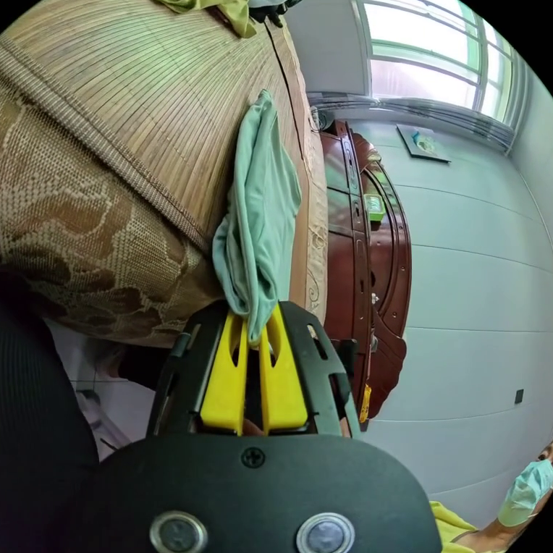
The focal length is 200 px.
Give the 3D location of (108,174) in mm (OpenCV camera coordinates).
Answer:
(-143, -96, 128)

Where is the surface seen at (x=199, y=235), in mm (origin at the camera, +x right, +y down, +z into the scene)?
(-103, -57, 261)

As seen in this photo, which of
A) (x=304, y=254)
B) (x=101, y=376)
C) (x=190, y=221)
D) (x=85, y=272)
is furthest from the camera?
(x=304, y=254)

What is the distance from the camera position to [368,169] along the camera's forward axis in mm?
2821

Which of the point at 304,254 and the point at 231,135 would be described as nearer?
the point at 231,135

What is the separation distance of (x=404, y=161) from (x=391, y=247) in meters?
1.898

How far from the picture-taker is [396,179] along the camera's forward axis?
277.8 centimetres

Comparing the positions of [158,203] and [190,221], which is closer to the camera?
[158,203]

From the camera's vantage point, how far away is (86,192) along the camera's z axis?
0.373 ft

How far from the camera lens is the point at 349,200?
2.332m

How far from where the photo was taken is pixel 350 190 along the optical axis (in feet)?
7.870

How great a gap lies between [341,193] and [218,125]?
2.363 meters

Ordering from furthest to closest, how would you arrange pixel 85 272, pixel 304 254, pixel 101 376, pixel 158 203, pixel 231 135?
pixel 304 254, pixel 101 376, pixel 231 135, pixel 158 203, pixel 85 272

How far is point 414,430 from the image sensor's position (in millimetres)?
1630

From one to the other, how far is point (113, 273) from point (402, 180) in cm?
372.2

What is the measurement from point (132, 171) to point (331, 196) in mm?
2450

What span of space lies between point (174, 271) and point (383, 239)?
266.9 centimetres

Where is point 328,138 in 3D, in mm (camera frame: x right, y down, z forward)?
(854, -2149, 2760)

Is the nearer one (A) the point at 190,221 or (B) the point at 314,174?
(A) the point at 190,221

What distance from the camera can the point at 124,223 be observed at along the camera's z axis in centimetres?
15.8

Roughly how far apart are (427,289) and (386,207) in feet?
3.951

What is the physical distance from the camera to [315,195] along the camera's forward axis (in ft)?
6.536

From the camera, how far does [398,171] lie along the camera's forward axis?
282.2cm
